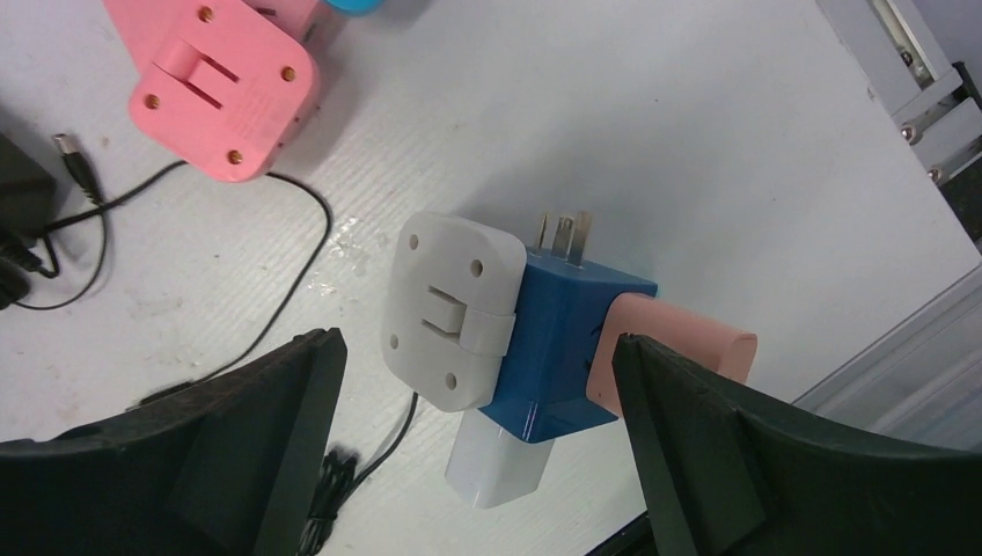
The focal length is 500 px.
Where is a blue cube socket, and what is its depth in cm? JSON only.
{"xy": [540, 408], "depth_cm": 16.5}
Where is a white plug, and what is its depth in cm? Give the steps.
Position in the image: (459, 266)
Opposite edges: (431, 402), (468, 220)
Size in pixels = √((468 - 431)² + (402 - 220)²) = 186 px
Real size ≈ 6.6 cm
Depth = focal length × real size / size in pixels = 500 × 6.6 / 186 = 17.7 cm
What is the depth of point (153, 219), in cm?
25.3
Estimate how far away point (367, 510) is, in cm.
28.4
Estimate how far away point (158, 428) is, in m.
0.073
